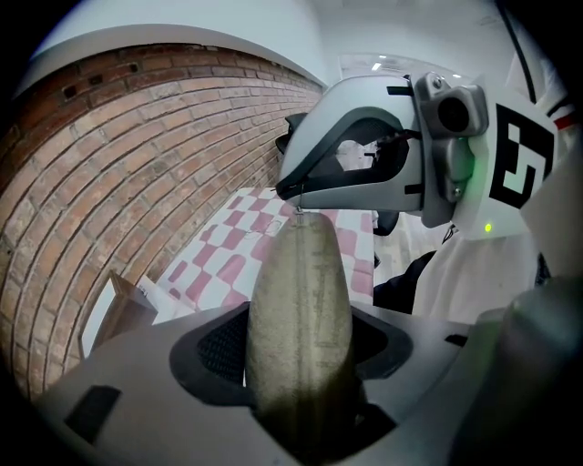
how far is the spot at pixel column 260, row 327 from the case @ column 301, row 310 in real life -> approximately 28 mm
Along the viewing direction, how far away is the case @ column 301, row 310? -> approximately 77 mm
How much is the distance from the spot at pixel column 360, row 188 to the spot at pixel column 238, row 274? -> approximately 344 mm
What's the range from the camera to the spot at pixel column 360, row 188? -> approximately 82 mm
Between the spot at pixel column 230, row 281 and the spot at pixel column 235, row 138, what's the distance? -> approximately 642 mm
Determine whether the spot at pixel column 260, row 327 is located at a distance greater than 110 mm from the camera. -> nope
